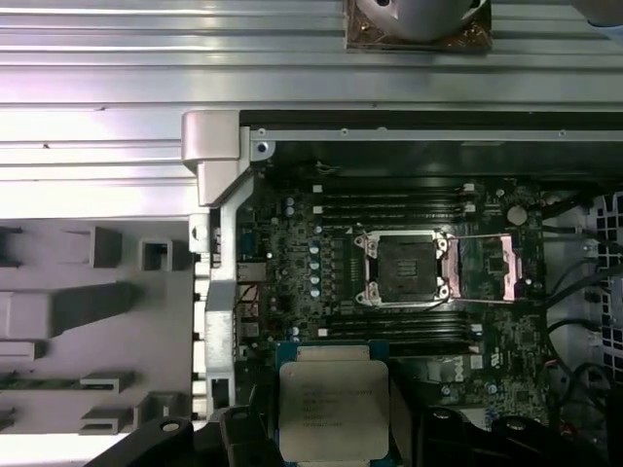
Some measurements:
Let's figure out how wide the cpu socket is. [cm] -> Around 9.0 cm
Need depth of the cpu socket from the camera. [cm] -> Around 38.1 cm
